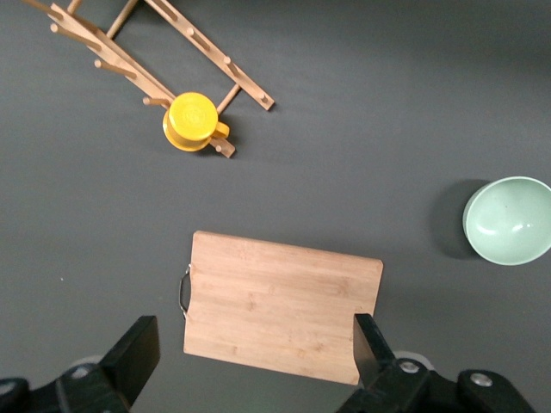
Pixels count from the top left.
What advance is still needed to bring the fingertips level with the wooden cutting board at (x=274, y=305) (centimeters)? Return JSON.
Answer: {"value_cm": 42.1}
